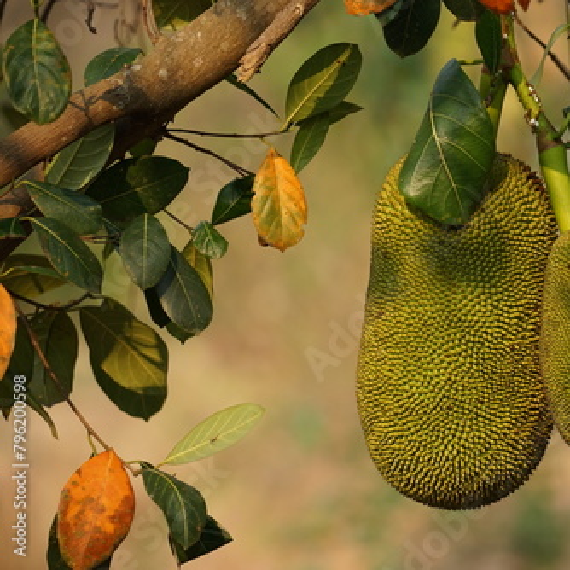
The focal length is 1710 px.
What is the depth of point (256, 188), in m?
1.639
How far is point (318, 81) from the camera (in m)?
1.689
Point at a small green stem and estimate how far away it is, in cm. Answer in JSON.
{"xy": [543, 139], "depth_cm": 179.2}
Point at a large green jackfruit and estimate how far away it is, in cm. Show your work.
Location: (456, 343)
Opposite edges: (442, 504), (500, 156)
Span in pixels = √((500 - 442)² + (504 - 156)²) = 353 px
Actual span ≈ 35.8 cm
Depth = focal length · actual span / span in pixels = 1710 · 35.8 / 353 = 173.4 cm
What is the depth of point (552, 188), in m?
1.789
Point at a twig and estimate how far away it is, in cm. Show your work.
Location: (57, 379)
Opposite edges: (16, 304), (104, 447)
Span in pixels = √((104 - 16)² + (447 - 304)²) = 168 px
Actual span ≈ 15.2 cm
Depth = focal length · actual span / span in pixels = 1710 · 15.2 / 168 = 154.7 cm
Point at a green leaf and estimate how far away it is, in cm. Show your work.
Location: (449, 151)
Opposite edges: (439, 222), (458, 62)
Span in pixels = √((458 - 439)² + (222 - 62)²) = 161 px
Actual span ≈ 15.9 cm
Depth = focal length · actual span / span in pixels = 1710 · 15.9 / 161 = 168.9 cm
